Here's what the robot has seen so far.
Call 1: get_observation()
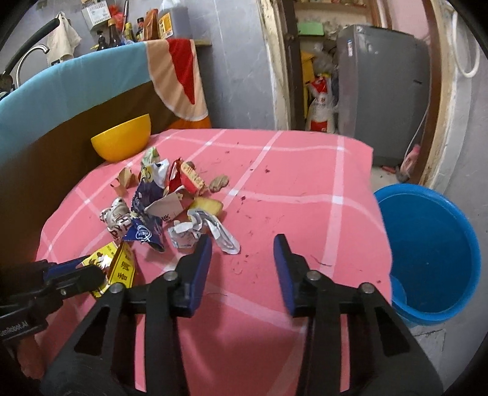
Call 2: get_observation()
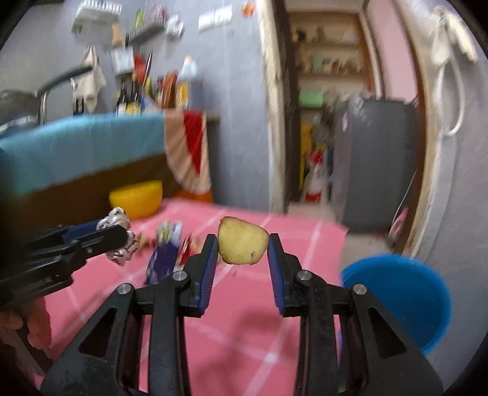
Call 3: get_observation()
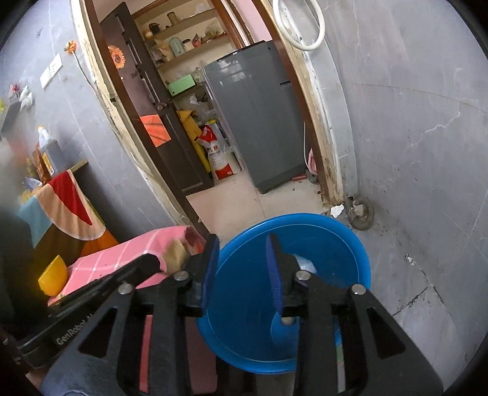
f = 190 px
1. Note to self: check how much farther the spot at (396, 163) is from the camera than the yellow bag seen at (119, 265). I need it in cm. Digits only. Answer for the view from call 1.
75.7
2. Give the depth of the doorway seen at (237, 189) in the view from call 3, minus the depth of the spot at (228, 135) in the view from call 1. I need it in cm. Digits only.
110.0
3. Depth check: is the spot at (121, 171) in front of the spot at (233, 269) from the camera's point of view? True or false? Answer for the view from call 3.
False
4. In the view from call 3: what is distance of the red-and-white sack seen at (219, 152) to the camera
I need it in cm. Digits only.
157.4
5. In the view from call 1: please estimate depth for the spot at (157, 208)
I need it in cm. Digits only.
15.1
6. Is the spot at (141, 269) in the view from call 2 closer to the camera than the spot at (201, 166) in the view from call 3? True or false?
True
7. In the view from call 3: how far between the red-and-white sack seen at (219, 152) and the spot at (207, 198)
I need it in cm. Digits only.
40.2
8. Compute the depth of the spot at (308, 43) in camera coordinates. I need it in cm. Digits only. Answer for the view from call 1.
112.1
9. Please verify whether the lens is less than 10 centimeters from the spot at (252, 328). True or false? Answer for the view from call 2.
False
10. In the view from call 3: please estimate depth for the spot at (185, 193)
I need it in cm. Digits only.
166.5
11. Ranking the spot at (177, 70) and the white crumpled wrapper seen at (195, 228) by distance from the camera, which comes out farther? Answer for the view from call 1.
spot at (177, 70)
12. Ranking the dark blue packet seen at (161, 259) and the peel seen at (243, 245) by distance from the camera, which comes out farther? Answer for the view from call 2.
dark blue packet
